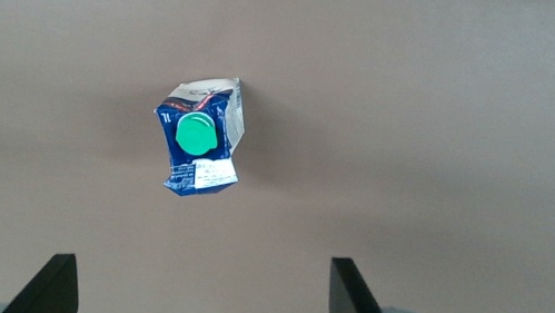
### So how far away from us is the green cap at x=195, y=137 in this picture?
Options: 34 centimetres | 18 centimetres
34 centimetres

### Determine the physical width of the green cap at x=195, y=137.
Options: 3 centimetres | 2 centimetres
3 centimetres

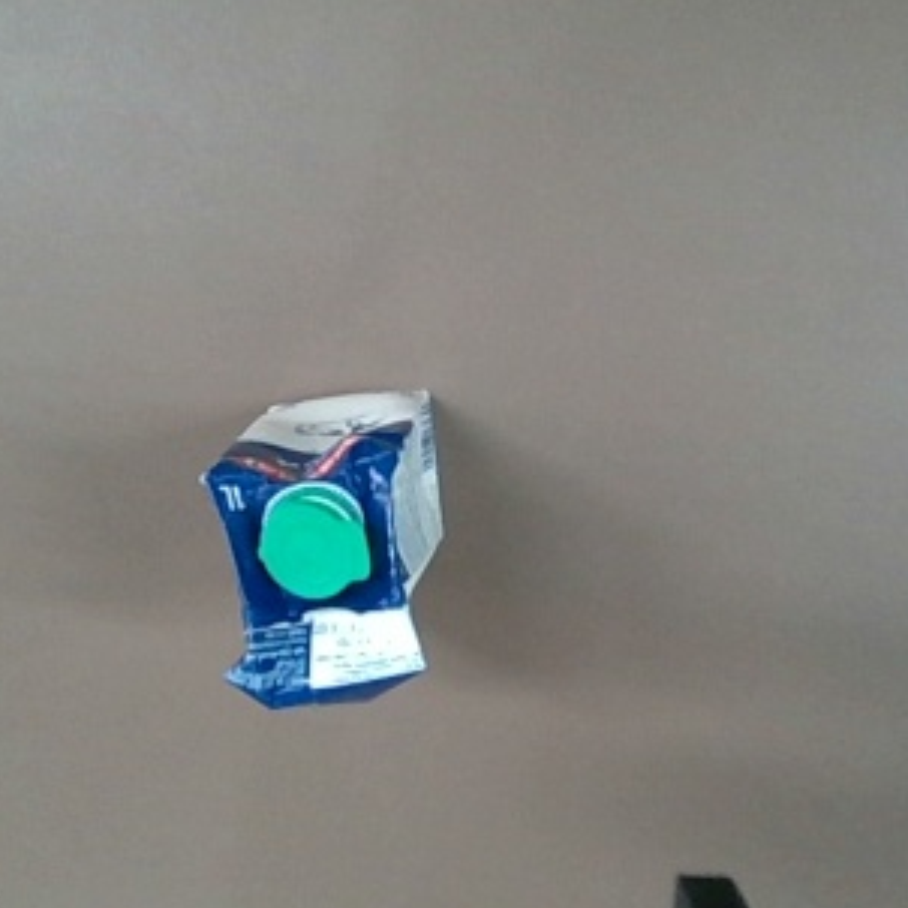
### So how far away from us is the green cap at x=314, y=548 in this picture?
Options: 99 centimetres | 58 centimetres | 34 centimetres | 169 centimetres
34 centimetres

